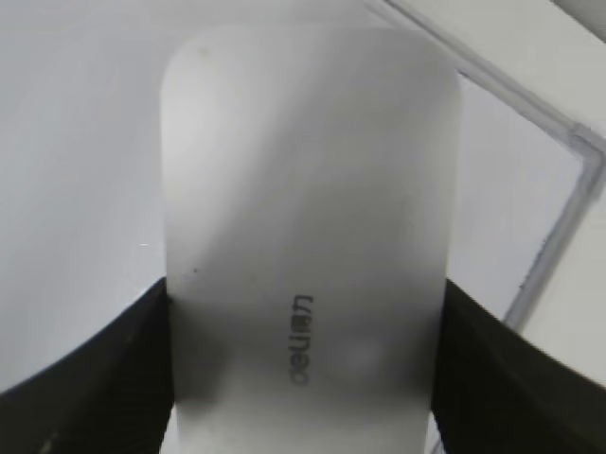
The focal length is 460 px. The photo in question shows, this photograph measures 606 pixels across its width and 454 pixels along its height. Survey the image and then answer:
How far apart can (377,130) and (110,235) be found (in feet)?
0.88

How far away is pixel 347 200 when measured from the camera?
0.320 ft

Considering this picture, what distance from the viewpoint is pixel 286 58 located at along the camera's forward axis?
0.302ft

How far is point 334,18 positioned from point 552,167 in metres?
0.21

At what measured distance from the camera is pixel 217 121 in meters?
0.09

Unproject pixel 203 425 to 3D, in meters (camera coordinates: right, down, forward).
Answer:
(-0.024, 0.050, 0.109)

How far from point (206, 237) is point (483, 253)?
1.023 ft

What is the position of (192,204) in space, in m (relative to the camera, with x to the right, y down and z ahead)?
(-0.024, -0.001, 0.099)

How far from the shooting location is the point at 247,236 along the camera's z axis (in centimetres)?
9.9

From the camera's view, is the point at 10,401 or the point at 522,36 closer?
the point at 10,401

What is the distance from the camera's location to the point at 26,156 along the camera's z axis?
1.012 feet

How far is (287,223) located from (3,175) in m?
0.28

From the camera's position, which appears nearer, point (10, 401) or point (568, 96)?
point (10, 401)

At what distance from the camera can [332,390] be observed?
0.353ft

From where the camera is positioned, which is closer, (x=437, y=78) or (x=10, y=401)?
(x=10, y=401)

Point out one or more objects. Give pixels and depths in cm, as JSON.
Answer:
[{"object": "eraser", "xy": [308, 208], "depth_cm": 9.8}]

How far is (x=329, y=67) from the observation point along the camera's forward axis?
0.302ft

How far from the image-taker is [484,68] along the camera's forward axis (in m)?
0.37
